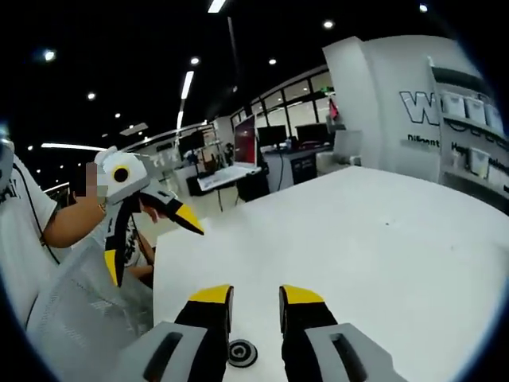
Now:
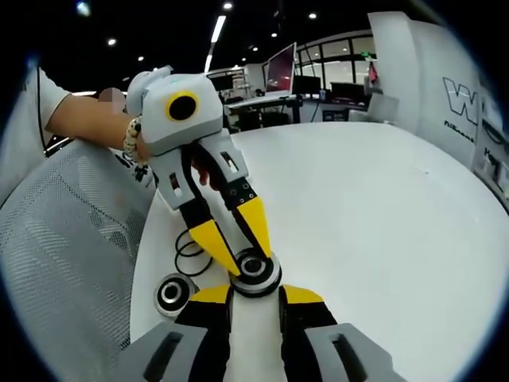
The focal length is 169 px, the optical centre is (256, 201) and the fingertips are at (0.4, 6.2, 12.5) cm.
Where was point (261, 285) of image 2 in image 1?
[244, 362]
